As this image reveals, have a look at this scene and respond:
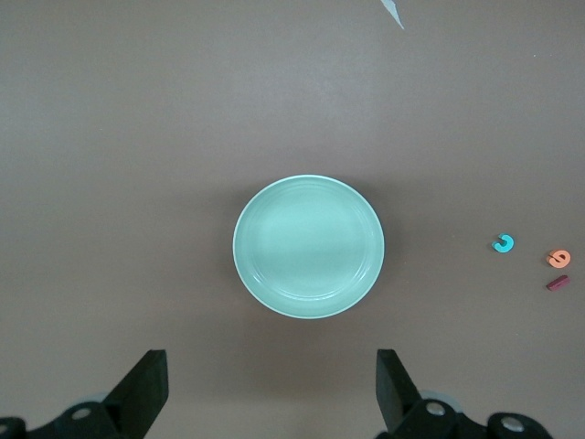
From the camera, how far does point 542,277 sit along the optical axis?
1.588ft

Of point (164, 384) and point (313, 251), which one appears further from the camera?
point (313, 251)

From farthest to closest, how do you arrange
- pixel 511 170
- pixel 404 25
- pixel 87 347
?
pixel 87 347 > pixel 511 170 > pixel 404 25

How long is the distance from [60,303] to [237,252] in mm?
292

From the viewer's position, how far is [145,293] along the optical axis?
51.6 cm

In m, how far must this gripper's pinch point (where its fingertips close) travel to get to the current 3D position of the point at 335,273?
0.332

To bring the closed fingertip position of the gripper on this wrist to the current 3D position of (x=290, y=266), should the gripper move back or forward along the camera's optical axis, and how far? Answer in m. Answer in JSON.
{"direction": "forward", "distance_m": 0.326}

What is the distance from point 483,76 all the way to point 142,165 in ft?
1.462

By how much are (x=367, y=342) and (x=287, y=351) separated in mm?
120

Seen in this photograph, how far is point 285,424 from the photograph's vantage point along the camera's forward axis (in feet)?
1.851

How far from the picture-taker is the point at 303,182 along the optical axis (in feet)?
1.489

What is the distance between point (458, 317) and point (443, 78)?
32.5 cm

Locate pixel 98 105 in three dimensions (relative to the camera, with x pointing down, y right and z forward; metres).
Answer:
(-0.152, -0.254, 0.453)

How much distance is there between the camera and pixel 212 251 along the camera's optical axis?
1.625 ft

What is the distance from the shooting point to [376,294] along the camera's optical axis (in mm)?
500

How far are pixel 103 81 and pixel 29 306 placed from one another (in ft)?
1.163

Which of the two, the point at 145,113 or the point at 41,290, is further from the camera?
the point at 41,290

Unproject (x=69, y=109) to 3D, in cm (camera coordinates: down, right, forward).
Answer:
(-14.8, -29.3, 45.6)

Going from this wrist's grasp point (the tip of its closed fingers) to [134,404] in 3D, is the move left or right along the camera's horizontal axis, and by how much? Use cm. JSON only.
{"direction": "left", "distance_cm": 4.4}

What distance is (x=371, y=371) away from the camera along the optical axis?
1.746 ft

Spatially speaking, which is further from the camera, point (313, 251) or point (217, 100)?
point (313, 251)

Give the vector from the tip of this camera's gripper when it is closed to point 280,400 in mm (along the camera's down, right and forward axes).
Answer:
(214, -13, 388)

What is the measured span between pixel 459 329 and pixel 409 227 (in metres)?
0.173

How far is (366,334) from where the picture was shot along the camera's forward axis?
517 millimetres

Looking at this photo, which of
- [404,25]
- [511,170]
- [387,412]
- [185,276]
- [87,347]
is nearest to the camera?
[387,412]

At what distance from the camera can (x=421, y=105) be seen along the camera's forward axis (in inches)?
17.20

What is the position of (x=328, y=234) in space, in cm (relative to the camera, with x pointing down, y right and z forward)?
(1.5, 4.5, 47.8)
